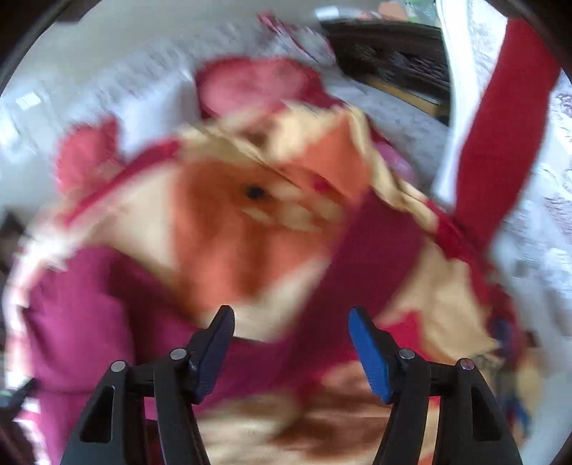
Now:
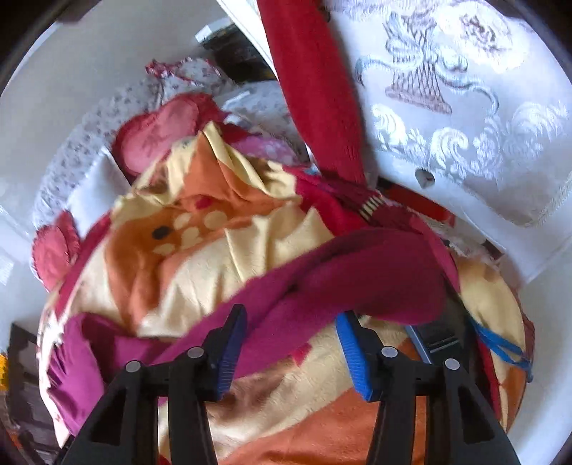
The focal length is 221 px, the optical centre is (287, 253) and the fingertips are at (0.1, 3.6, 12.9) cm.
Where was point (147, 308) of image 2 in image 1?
[237, 291]
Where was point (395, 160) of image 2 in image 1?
[511, 246]
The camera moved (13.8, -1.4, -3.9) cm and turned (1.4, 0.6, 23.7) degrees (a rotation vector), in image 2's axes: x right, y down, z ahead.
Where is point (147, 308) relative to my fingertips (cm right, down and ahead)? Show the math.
Match in image 1: (237, 291)
Lens distortion: too large to triangulate
Estimated depth ≈ 21.3 cm
Right of the camera ≈ -16.3 cm
Down from the camera ≈ 6.4 cm
Offset = (right, down, depth) - fingertips = (-16.3, 6.4, 21.3) - (0.1, 3.6, 12.9) = (-16.4, 2.8, 8.4) cm
Is that point where the fingertips would close? no
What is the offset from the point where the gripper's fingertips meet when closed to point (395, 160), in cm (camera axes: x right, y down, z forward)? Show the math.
Match in image 1: (511, 246)
Lens distortion: too large to triangulate
Estimated depth ≈ 21.5 cm
Right of the camera ≈ 12.3 cm
Down from the camera ≈ -10.6 cm
Offset = (right, down, depth) - fingertips = (12.3, -10.6, 21.5) - (0.1, 3.6, 12.9) = (12.2, -14.2, 8.6) cm
Is that point where the fingertips would close? no
